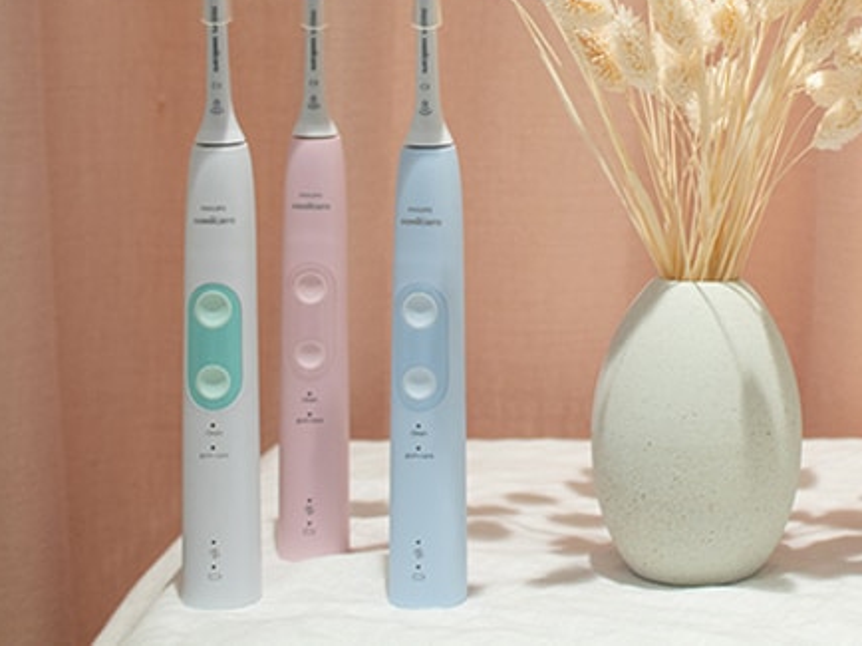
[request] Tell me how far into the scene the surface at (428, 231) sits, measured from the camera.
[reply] Close to 804 mm.
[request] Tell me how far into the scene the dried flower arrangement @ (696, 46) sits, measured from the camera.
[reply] Close to 820 mm.
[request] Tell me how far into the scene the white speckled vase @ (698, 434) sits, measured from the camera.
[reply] Close to 825 mm.
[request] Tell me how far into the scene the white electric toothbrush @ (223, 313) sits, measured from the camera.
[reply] Close to 805 mm.
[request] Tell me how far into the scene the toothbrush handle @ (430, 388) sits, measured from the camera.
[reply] Close to 806 mm.
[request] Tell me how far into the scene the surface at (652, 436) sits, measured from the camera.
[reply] Close to 828 mm.
